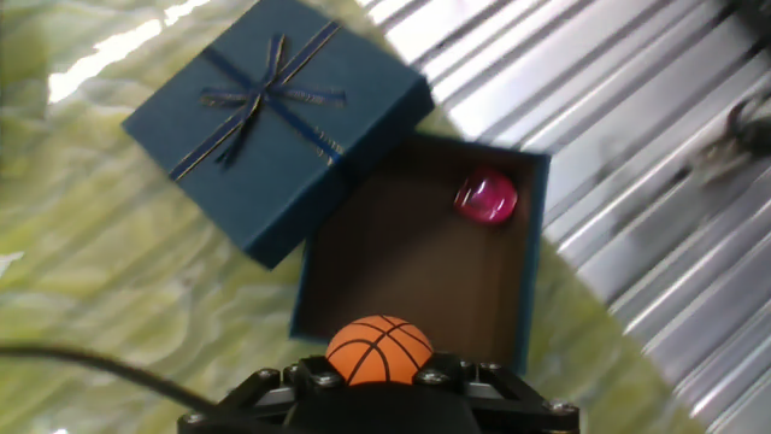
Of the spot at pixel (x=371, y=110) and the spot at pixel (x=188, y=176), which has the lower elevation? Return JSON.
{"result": "spot at pixel (x=188, y=176)"}
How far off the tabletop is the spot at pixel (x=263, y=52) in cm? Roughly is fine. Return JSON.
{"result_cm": 5}
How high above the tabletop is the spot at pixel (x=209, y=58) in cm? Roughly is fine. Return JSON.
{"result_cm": 4}
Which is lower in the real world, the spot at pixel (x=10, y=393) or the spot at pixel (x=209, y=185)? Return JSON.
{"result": "spot at pixel (x=10, y=393)"}
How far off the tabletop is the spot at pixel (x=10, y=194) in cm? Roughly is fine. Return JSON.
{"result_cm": 0}
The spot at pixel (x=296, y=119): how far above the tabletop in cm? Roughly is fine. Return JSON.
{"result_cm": 8}
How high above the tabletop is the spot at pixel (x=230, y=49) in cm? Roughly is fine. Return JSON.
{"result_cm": 4}
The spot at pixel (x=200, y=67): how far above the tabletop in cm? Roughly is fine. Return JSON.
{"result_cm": 4}
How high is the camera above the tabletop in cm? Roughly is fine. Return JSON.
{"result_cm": 40}
